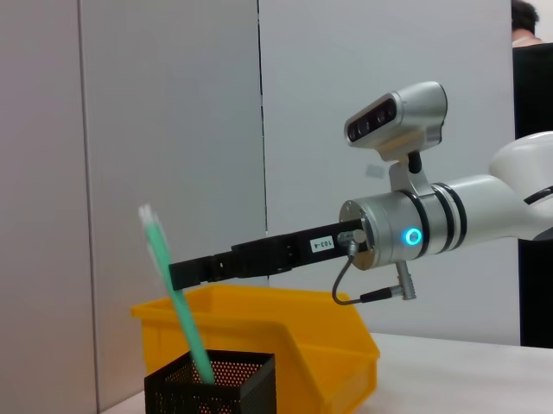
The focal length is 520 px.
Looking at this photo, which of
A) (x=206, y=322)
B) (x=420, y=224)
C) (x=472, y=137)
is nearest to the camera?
(x=420, y=224)

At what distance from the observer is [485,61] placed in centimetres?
77.9

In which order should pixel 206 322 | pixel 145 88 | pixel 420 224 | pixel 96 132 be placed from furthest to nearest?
pixel 145 88 → pixel 96 132 → pixel 206 322 → pixel 420 224

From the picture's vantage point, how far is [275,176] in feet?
3.03

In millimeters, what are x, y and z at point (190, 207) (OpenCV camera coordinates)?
(-112, -3, 733)

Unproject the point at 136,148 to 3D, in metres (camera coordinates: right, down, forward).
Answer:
(-0.163, -0.073, 0.638)

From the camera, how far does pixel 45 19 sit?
1.733ft

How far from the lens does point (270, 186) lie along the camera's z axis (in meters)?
0.93

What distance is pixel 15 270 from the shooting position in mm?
493

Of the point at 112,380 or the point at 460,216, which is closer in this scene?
the point at 460,216

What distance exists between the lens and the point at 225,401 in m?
0.34

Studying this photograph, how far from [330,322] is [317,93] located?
44.6cm

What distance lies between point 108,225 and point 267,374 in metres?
0.29

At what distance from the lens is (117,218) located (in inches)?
23.88

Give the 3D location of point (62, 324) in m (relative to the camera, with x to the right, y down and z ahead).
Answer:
(-0.211, 0.117, 0.538)

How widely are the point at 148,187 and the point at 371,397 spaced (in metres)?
0.36

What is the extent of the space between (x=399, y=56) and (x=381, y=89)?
0.182ft

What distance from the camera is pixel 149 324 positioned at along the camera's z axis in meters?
0.53

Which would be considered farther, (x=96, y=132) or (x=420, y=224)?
(x=96, y=132)

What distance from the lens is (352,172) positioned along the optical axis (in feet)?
2.85

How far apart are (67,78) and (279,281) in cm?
52.0

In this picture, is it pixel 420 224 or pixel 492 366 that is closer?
pixel 420 224

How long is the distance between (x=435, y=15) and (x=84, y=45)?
1.698ft
